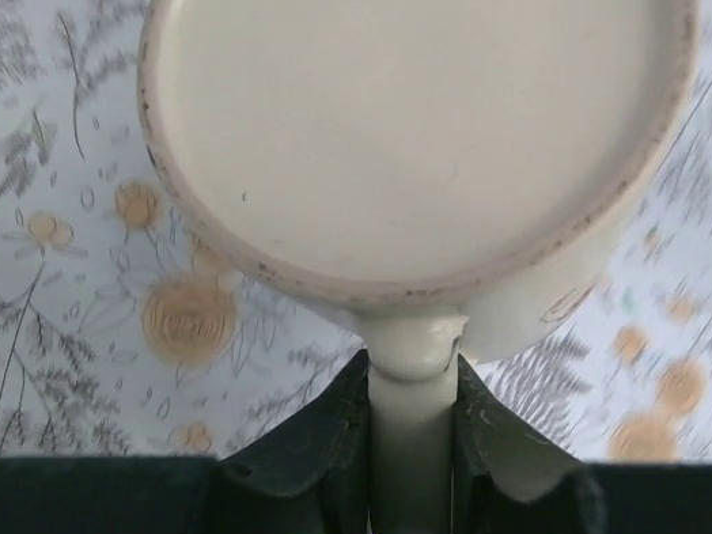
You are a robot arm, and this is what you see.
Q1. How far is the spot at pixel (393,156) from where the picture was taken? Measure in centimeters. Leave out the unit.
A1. 9.6

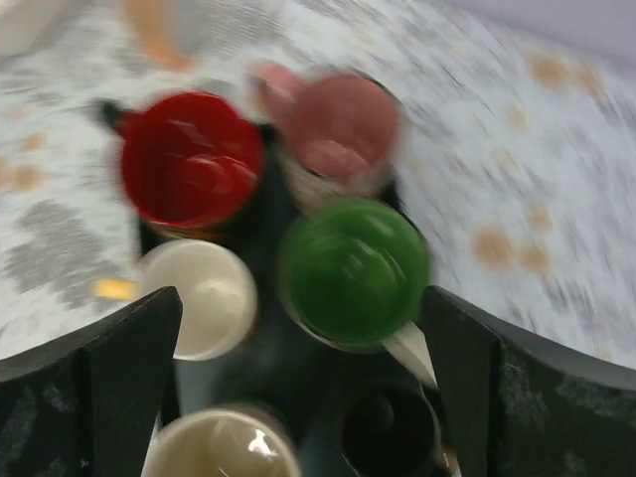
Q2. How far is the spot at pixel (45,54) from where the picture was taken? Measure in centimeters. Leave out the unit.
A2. 44.4

